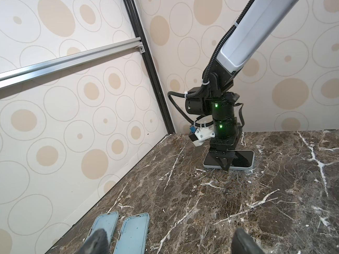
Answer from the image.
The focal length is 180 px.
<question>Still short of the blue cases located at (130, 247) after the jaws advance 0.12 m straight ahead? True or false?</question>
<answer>true</answer>
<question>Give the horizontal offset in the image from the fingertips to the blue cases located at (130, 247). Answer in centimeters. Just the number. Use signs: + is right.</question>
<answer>-8.8</answer>
